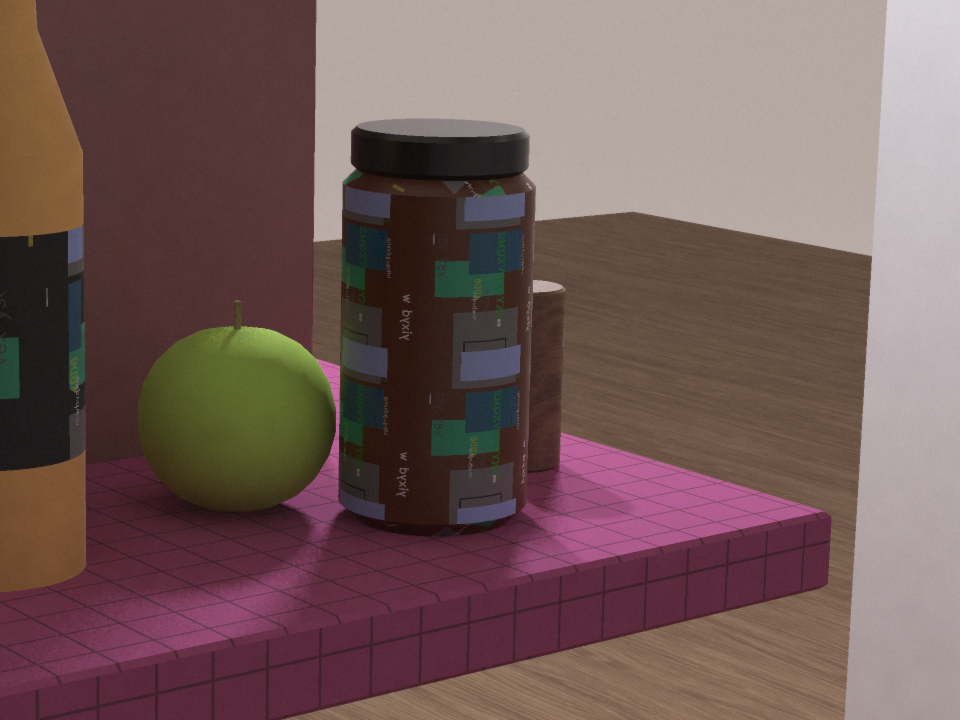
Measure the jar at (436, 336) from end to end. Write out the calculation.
Actual span ≈ 14.7 cm
Edges: (434, 535), (440, 119)
Apparent span = √((440 − 434)² + (535 − 119)²) = 416 px
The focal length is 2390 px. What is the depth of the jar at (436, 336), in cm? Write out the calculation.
Depth = focal length × actual span ÷ apparent span = 2390 × 14.7 ÷ 416 = 84.5 cm
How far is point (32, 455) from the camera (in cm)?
76.1
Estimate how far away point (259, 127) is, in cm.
95.8
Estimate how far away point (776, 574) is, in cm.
87.5
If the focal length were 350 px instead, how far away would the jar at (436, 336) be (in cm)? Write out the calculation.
Depth = focal length × actual span ÷ apparent span = 350 × 14.7 ÷ 416 = 12.4 cm
